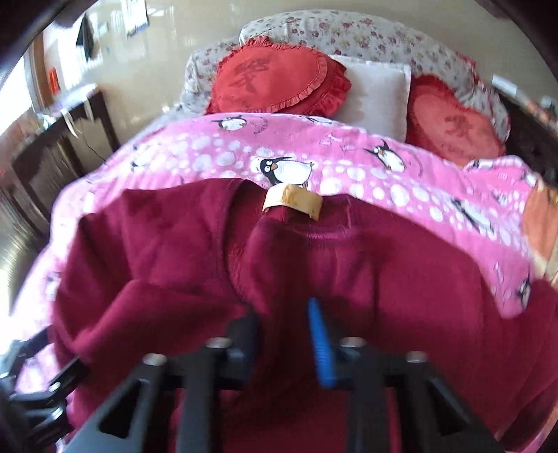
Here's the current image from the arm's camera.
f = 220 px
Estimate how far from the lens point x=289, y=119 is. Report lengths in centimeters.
23.1 centimeters.
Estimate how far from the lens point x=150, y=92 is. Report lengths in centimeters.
86.3 centimeters.
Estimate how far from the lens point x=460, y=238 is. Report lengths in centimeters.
12.6 centimeters.
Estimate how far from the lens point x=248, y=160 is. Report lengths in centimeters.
18.8 centimeters.
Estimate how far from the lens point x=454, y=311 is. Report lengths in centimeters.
9.9 centimeters.
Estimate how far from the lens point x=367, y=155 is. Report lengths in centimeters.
19.4 centimeters.
